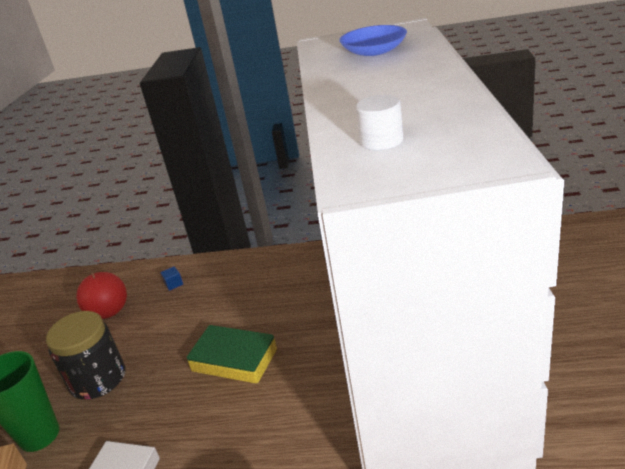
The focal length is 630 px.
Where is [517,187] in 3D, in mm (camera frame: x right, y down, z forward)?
(151, -35, 462)

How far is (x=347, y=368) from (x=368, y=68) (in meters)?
0.346

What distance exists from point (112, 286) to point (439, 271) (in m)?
0.610

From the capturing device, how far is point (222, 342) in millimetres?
854

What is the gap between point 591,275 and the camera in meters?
0.894

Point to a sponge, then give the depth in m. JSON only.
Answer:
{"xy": [232, 353], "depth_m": 0.833}

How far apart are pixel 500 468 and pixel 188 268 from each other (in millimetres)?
610

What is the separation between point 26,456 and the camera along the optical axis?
0.776 m

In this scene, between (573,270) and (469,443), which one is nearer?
(469,443)

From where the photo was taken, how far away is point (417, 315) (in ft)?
1.721

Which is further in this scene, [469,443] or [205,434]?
[205,434]

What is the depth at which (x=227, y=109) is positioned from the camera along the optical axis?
2.244m

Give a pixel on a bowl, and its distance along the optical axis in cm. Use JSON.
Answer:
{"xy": [373, 38], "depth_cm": 78.0}

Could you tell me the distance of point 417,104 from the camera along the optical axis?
1.994 ft

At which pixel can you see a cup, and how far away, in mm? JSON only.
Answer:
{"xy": [21, 401], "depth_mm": 731}

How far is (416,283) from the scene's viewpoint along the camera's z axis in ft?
1.660

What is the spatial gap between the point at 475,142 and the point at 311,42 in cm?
37.8

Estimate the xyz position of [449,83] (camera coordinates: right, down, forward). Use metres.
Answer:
(0.140, -0.154, 0.639)

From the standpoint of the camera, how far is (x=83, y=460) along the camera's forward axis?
75.8cm

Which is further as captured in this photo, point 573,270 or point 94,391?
point 573,270

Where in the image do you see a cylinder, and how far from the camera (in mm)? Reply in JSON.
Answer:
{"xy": [379, 122], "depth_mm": 523}
